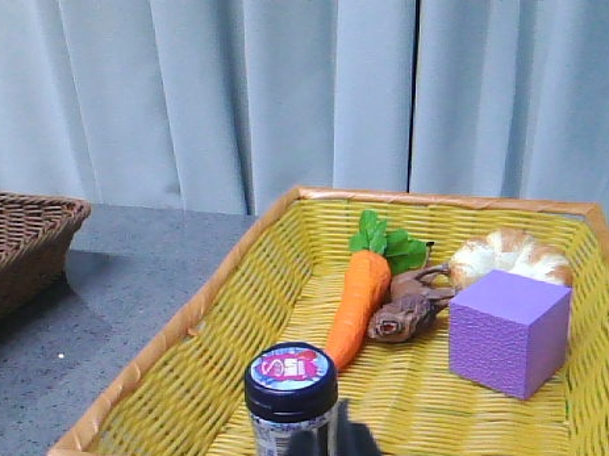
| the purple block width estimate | 85 millimeters |
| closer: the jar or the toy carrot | the jar |
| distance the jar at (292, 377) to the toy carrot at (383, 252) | 260 millimeters |
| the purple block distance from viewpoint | 411 millimeters |
